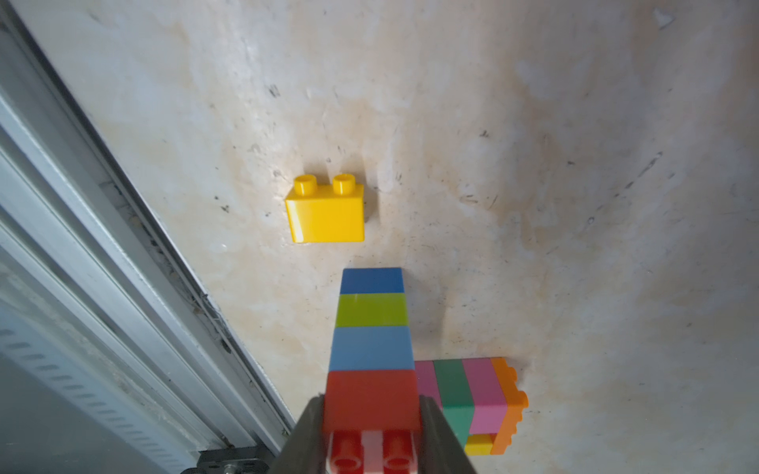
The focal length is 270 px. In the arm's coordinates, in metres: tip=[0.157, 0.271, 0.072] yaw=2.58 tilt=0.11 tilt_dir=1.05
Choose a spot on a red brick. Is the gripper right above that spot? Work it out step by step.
Red brick: pixel (372, 394)
Where the gripper would land: (376, 403)
Offset right in the image ~ -0.001 m
Offset up in the image ~ 0.010 m
Image right, in the arm's axes = (cos(yaw), sin(yaw)) = (cos(2.58), sin(2.58)) = (-0.846, 0.533)
Image up, in the arm's axes = (-sin(yaw), cos(yaw)) = (-0.533, -0.846)
Move = offset right * image right + offset up * image up = -0.001 * (-0.846, 0.533) + 0.010 * (-0.533, -0.846) = (-0.004, -0.009) m
New position = tip + move = (0.157, 0.271) + (-0.004, -0.009) = (0.153, 0.262) m
Distance to move = sqrt((-0.004)**2 + (-0.009)**2) = 0.010 m
Lined up (within 0.02 m)? 0.010 < 0.02, so yes
